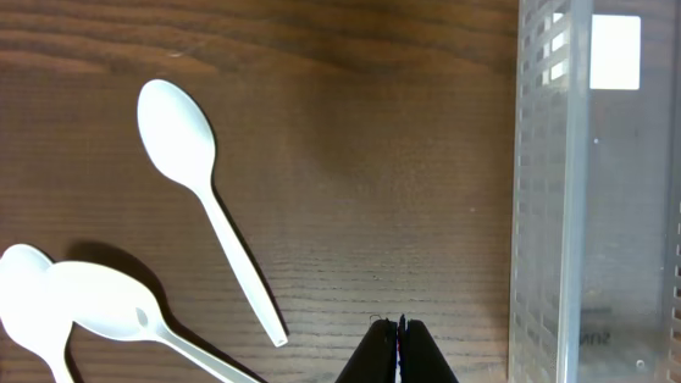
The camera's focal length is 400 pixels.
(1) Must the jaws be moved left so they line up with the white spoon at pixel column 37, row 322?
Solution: yes
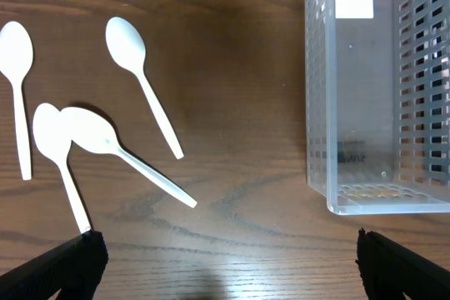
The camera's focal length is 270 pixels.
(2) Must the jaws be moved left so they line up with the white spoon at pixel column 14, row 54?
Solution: yes
